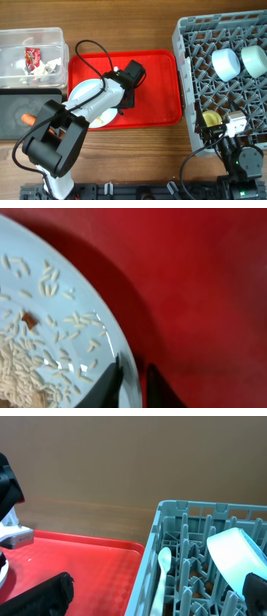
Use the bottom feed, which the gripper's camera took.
How far apart sideways are the gripper tips and the white spoon at [162, 571], and in what direction (centimeters)? Leave out the unit. Positive means right. Answer: +0.7
